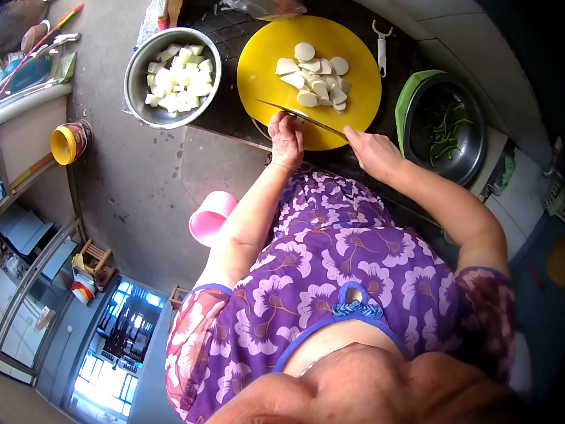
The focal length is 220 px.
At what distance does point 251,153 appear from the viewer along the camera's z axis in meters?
1.231

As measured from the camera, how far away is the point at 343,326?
0.195m

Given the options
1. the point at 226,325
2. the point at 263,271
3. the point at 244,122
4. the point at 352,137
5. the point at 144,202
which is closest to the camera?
the point at 226,325

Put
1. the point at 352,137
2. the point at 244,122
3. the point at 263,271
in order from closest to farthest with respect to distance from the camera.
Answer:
the point at 263,271
the point at 352,137
the point at 244,122

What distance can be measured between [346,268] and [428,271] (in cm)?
9.5

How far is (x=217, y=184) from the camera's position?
1.420m

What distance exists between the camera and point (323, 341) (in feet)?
0.609

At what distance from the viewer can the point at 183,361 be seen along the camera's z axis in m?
0.150

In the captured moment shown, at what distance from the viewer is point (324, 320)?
7.60 inches

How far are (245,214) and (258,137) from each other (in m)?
0.219

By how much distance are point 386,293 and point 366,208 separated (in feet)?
0.665

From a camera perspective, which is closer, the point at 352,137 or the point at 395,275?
the point at 395,275

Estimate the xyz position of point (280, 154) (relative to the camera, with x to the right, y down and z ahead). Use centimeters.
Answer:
(-0.4, -12.6, 46.6)

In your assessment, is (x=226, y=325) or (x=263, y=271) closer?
(x=226, y=325)

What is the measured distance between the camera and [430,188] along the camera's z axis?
0.294 meters

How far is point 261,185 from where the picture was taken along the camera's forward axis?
441 millimetres

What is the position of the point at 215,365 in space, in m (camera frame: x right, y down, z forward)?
(-0.061, 0.148, 0.164)

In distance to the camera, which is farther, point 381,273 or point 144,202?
point 144,202

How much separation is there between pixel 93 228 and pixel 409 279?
289.4 centimetres

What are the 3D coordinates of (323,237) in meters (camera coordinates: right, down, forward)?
(0.048, 0.030, 0.256)

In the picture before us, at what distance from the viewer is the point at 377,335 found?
178mm

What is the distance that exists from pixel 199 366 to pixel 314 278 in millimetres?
152

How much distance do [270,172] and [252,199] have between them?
0.078 meters
